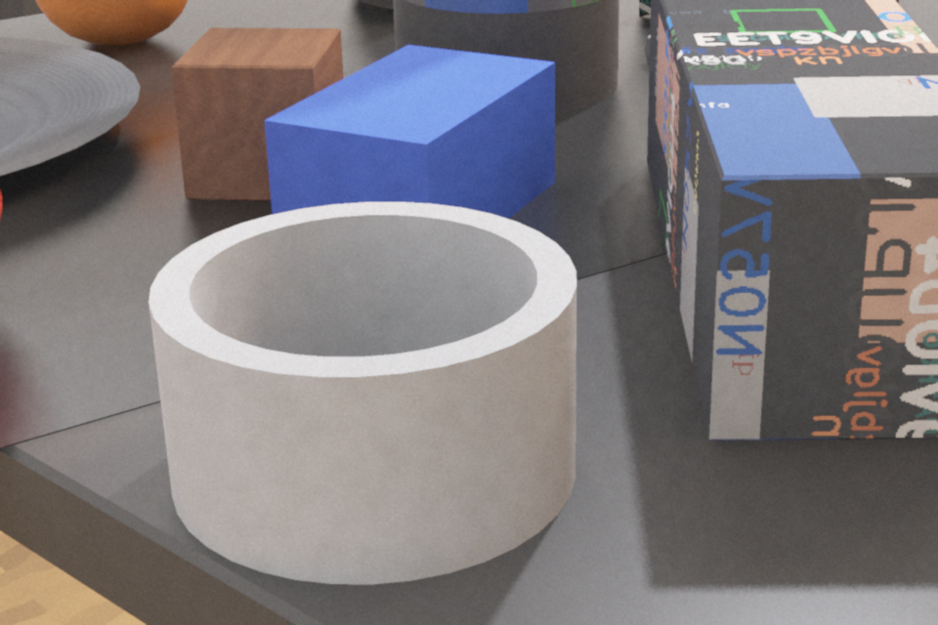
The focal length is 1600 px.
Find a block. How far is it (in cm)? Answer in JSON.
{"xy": [420, 135], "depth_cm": 45.6}
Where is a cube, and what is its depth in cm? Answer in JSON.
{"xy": [240, 101], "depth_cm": 51.3}
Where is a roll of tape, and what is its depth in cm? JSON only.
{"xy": [367, 426], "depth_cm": 31.3}
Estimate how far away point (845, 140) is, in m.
0.369
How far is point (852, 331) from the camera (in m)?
0.364
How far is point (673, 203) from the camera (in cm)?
45.7
